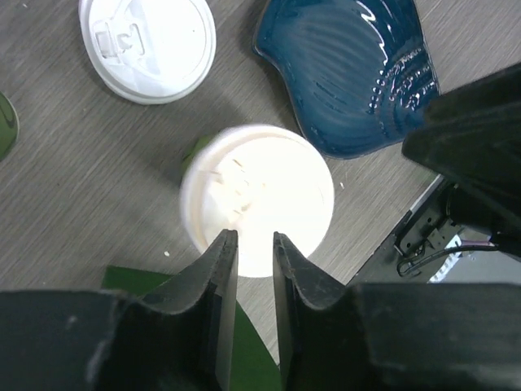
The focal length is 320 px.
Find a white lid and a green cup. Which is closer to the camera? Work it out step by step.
White lid: at (151, 48), depth ~ 21.3 cm
Green cup: at (10, 124), depth ~ 18.9 cm
Compare the depths: 18.9 < 21.3
Closer: green cup
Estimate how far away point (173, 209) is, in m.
0.28
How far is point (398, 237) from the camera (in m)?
0.38
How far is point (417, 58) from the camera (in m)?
0.30
